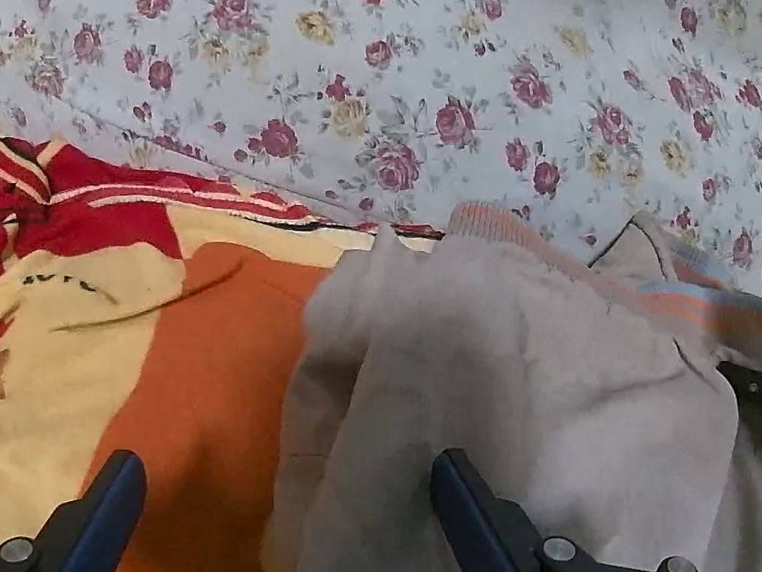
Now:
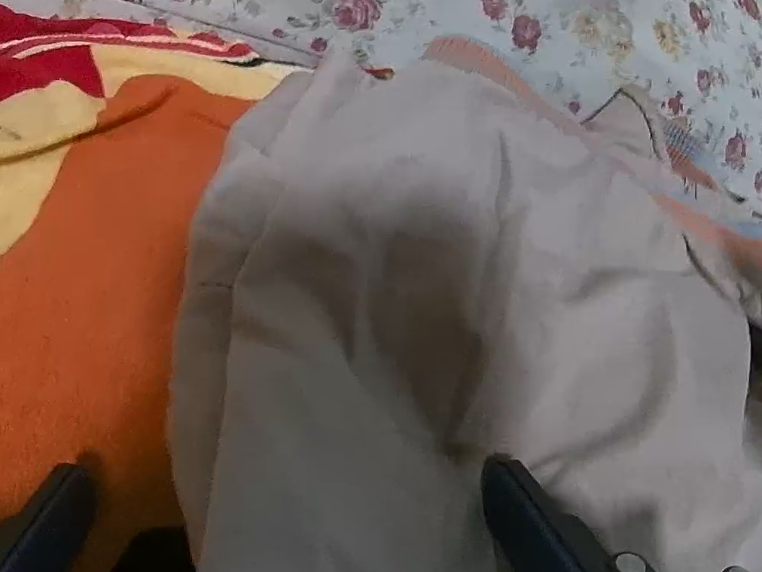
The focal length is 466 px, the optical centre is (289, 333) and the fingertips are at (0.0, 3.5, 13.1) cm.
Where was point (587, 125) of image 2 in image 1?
[600, 260]
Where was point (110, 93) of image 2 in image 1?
[187, 255]
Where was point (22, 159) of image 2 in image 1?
[119, 322]
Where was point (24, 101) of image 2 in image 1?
[111, 258]
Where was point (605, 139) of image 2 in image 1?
[613, 275]
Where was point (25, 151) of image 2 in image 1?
[122, 316]
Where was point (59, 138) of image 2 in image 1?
[151, 305]
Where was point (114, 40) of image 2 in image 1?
[185, 196]
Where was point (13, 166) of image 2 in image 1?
[112, 328]
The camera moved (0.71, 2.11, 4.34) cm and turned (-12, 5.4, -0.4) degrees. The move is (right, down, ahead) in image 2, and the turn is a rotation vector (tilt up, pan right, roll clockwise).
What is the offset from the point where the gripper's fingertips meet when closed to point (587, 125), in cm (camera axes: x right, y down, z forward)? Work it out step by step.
In image 1: (600, 260)
Lens distortion: too large to triangulate
Estimated depth ≈ 20.5 cm
Right of the camera ≈ 17.0 cm
Down from the camera ≈ -11.8 cm
From the fingertips = (right, down, depth) − fingertips = (17.0, -11.8, 20.5) − (0.0, 3.5, 13.1) = (17.0, -15.3, 7.4) cm
Between the fingers? no
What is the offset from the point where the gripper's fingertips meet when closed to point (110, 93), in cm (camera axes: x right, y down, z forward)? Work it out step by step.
In image 1: (187, 255)
Lens distortion: too large to triangulate
Estimated depth ≈ 18.9 cm
Right of the camera ≈ -8.6 cm
Down from the camera ≈ -11.4 cm
From the fingertips = (right, down, depth) − fingertips = (-8.6, -11.4, 18.9) − (0.0, 3.5, 13.1) = (-8.6, -14.9, 5.8) cm
Between the fingers? no
